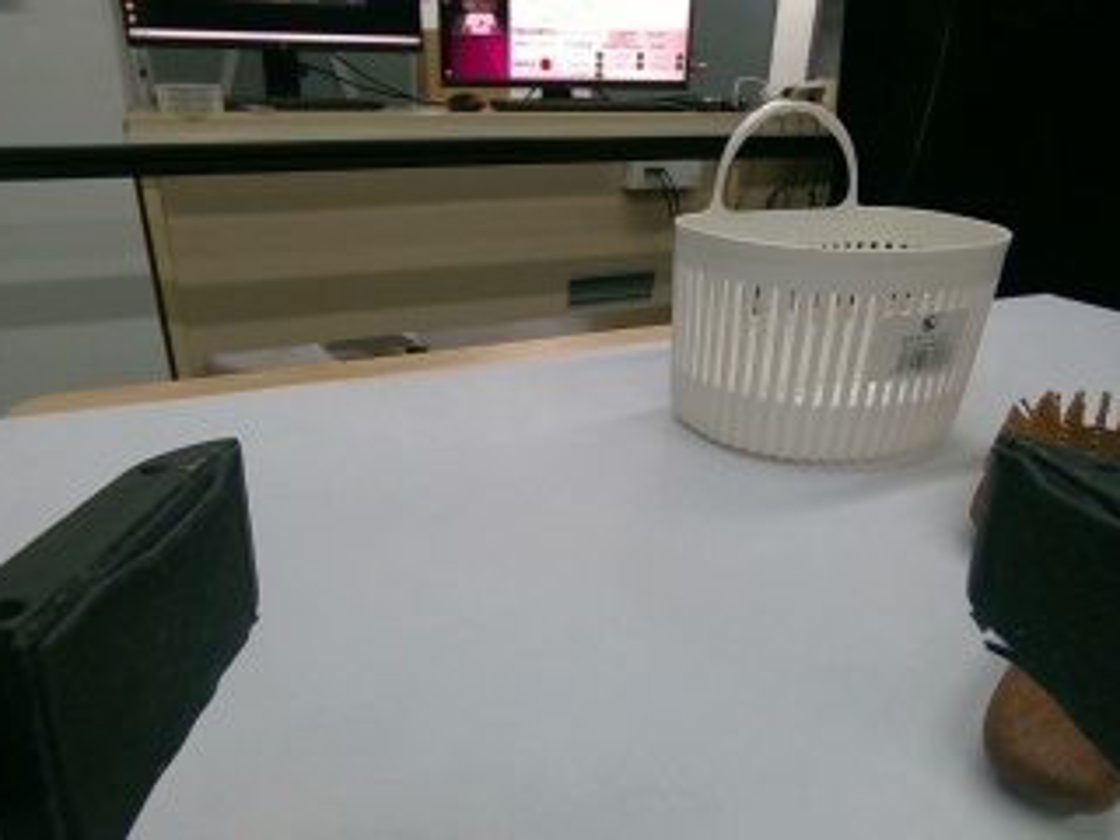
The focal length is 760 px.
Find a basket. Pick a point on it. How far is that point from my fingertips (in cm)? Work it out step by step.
Where the fingertips would meet: pixel (594, 470), depth ≈ 11.4 cm
Basket: pixel (834, 295), depth ≈ 32.1 cm
Ahead = object depth - fingertip depth = 32.1 - 11.4 = 20.7 cm
Right of the fingertips ≈ 11.9 cm
Down from the fingertips ≈ -6.0 cm
Distance = √(ahead² + right² + down²) = √(20.7² + 11.9² + (-6.0)²) = 24.6 cm
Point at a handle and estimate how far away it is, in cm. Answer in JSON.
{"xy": [782, 106], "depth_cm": 39.9}
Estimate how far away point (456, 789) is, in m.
0.19
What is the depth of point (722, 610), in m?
0.26
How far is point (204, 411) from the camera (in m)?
0.41
